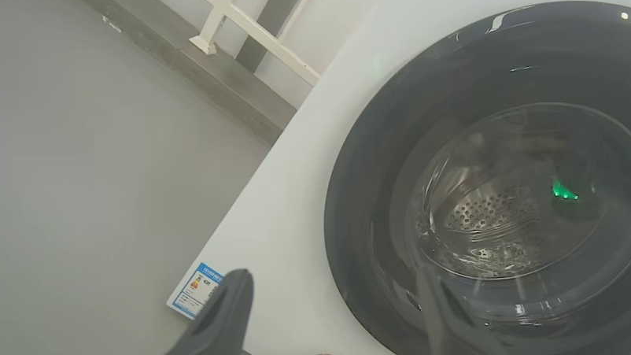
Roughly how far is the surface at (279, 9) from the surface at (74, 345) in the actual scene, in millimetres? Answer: Roughly 1098 mm
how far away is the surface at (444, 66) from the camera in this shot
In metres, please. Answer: Roughly 0.393 m
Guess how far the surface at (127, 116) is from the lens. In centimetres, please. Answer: Roughly 99.9 cm
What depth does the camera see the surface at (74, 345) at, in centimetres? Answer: Roughly 50.8 cm
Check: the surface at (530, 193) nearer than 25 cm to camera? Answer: No
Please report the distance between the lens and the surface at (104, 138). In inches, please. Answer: Roughly 35.0 in
